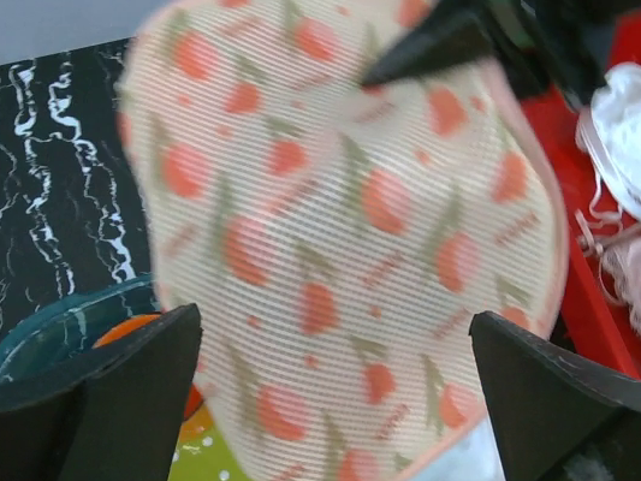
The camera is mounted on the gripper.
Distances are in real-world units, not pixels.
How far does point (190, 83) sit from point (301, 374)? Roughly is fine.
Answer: 15 centimeters
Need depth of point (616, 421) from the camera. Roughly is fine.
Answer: 7 centimeters
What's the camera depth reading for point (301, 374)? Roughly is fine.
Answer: 21 centimeters
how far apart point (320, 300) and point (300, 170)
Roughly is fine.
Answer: 6 centimeters
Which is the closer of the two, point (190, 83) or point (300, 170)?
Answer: Point (300, 170)
